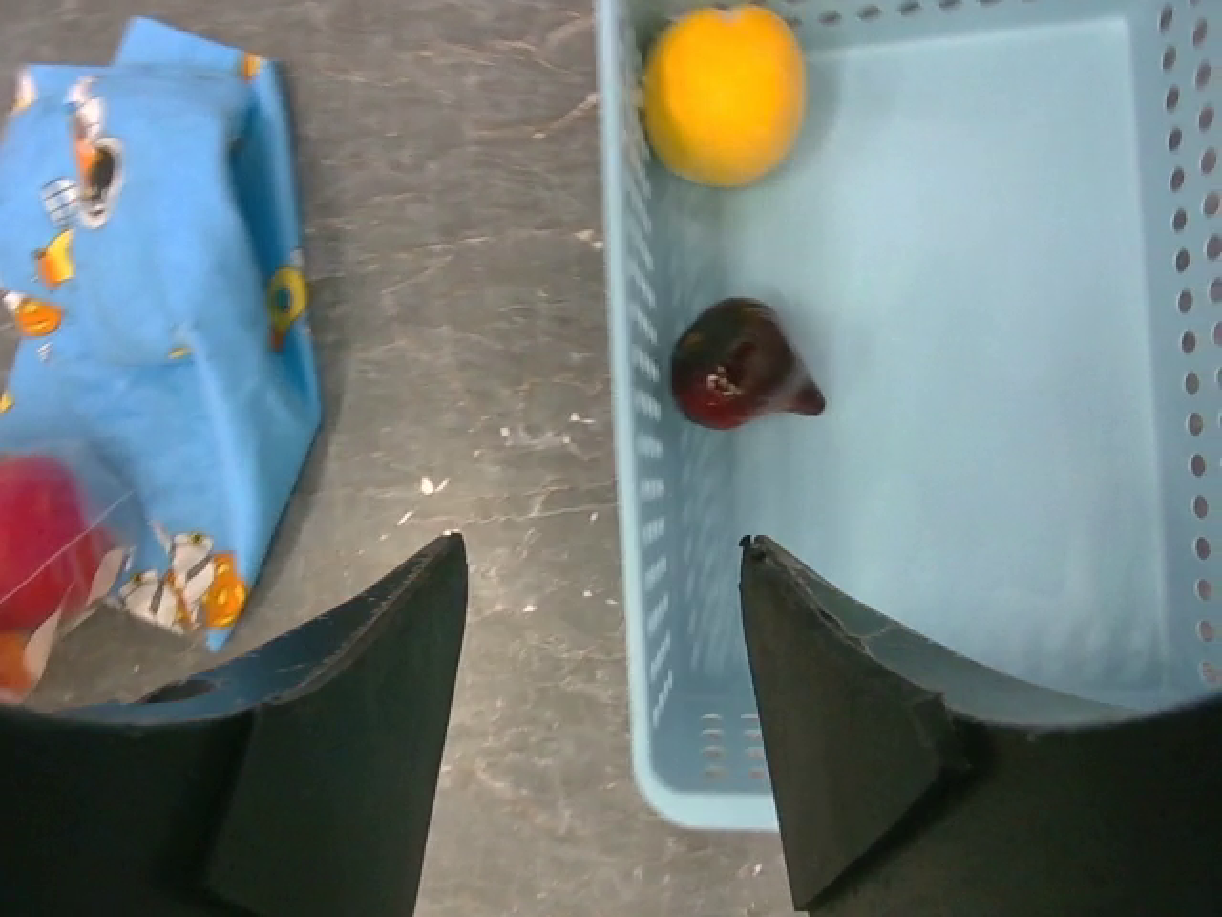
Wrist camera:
Q1. If the goal is to get the basket located at (982, 243) farther from the photo's vertical midline, should I tap its right or left side?
A1. Left.

Q2. A card covers exactly one half of the image, right or left. Which half must it be if the part of the basket located at (982, 243) is showing?
A2. Left.

